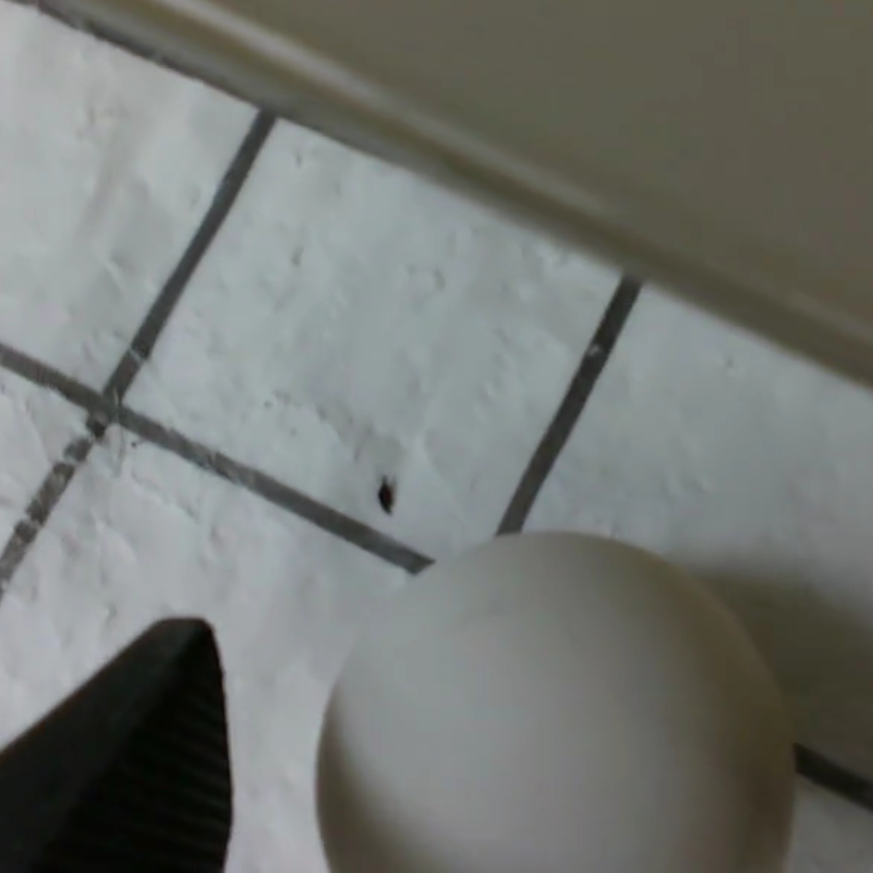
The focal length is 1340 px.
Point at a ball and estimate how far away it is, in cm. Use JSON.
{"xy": [554, 729], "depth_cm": 10.0}
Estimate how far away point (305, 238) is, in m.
0.151
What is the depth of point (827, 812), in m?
0.128
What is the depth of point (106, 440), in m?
0.149
